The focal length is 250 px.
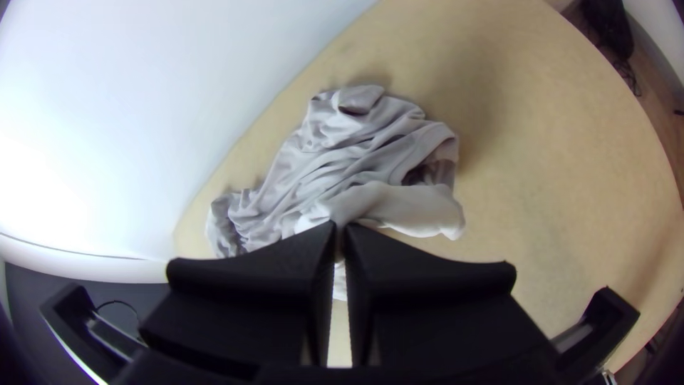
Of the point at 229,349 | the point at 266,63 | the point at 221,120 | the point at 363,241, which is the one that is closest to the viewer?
the point at 229,349

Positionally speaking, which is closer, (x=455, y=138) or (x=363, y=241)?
(x=363, y=241)

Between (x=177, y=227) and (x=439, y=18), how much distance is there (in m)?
0.967

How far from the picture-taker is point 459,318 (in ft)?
0.112

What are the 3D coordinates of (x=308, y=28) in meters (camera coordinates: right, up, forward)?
(-0.063, 0.260, 0.420)

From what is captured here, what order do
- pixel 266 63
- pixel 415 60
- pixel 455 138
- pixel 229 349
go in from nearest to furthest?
pixel 229 349 → pixel 455 138 → pixel 415 60 → pixel 266 63

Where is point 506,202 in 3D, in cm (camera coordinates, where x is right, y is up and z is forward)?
(18.8, -4.5, 22.9)

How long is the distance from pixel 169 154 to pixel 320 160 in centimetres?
41.3

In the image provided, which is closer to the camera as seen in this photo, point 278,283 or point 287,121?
point 278,283

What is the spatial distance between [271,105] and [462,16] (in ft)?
1.321

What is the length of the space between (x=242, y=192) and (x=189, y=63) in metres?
0.271

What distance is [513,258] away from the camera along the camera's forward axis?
8.29 inches

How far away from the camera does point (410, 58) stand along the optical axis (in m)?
0.329

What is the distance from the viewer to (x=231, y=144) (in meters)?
0.578

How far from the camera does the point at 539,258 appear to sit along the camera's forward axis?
19.1cm

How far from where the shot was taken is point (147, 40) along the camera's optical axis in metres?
0.279

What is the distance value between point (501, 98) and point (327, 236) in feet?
0.930

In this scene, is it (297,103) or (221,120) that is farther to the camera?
(221,120)

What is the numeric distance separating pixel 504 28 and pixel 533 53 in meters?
0.056

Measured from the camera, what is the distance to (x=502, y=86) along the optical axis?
247 millimetres

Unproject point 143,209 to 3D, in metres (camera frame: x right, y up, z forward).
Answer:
(-0.629, -0.148, 0.584)

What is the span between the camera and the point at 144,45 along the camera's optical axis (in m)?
0.284

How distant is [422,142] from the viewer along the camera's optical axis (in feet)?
0.801
